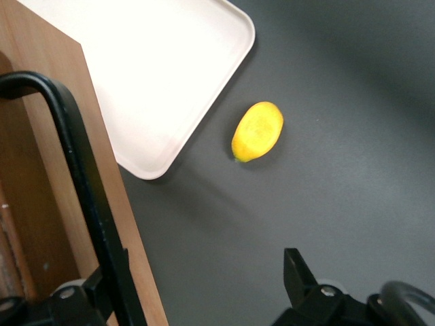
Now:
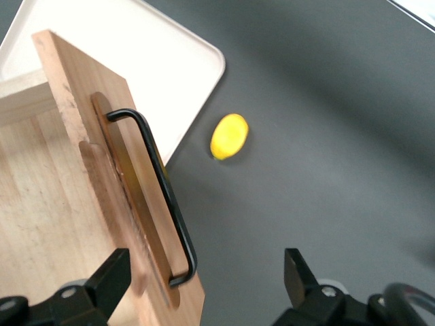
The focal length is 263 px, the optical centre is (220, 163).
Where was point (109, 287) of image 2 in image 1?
on the gripper
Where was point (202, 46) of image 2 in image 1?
[228, 11]
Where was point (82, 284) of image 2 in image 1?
on the gripper
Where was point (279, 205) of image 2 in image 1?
[316, 225]
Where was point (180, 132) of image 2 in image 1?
[192, 123]
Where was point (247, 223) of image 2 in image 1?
[272, 247]
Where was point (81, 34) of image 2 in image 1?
out of view
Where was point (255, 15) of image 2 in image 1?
out of view
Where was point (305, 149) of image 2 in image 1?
[355, 154]
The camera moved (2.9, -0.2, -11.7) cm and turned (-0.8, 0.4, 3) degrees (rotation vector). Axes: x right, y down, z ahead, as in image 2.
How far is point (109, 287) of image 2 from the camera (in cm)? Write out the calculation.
Match in image 1: it moves with the camera, so can't triangulate
Depth by eye ≈ 11.5 cm
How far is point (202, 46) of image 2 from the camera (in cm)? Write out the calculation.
Match in image 1: (228, 11)
Lens distortion: small
Corrected for the turn = (228, 11) rotated by (0.8, -0.4, -3) degrees = (218, 6)
Parallax in y = 6 − 46 = -40 px
Pixels from centre = 6 − 163 = -157 px
Depth = (focal length × move down − pixels from centre × move ahead) / parallax = (263 × (-0.2) − (-157) × (-11.7)) / (-40) = (-52.6 − 1836.9) / (-40) = -1889.5 / (-40) = 47.2 cm
